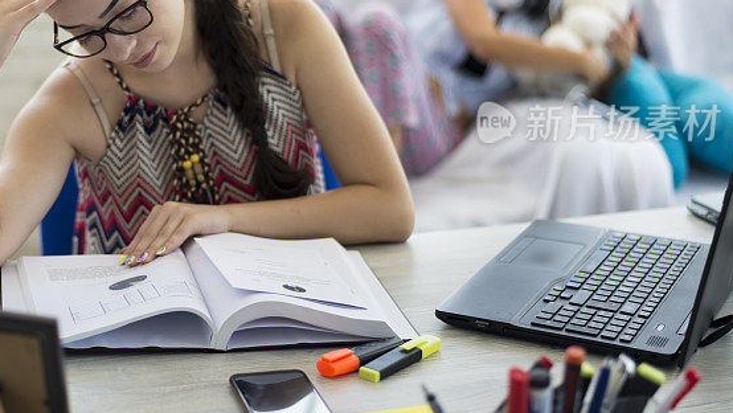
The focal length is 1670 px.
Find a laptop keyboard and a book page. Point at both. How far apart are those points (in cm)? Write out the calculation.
Laptop keyboard: pixel (615, 287), depth ≈ 179.5 cm
Book page: pixel (107, 293), depth ≈ 173.9 cm
Difference in the image plane ≈ 54.1 cm
Depth difference = 179.5 - 173.9 = 5.6 cm
Distance = sqrt(difference in the image plane^2 + depth difference^2) = sqrt(54.1^2 + 5.6^2) = 54.4 cm
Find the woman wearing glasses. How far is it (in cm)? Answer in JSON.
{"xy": [158, 95], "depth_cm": 213.2}
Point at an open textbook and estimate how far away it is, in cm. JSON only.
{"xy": [208, 297], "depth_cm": 172.8}
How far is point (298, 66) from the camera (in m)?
2.128
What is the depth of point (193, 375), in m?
1.629
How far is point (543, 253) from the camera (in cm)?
190.9
